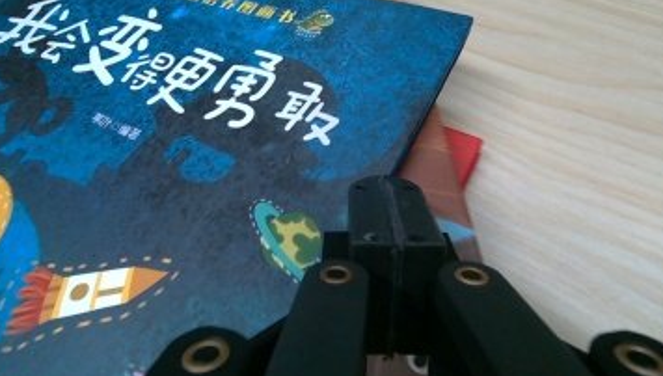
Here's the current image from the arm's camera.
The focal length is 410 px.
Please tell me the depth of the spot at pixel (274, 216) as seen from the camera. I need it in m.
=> 0.114 metres.
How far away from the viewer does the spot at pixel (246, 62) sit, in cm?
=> 14.6 centimetres.
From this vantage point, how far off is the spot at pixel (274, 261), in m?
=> 0.098 metres.
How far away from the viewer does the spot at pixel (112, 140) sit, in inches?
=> 5.3 inches.
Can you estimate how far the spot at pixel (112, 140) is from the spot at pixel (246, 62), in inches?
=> 2.1 inches.
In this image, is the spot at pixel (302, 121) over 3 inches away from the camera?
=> Yes.
